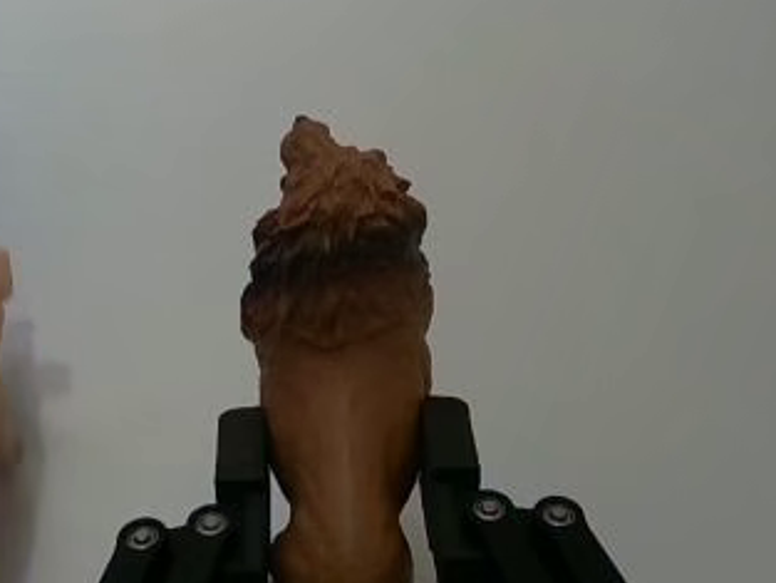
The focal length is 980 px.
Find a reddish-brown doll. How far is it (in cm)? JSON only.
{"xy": [335, 311], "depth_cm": 15.9}
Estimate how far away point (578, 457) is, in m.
0.23
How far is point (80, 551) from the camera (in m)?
0.21
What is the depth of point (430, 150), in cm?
29.6
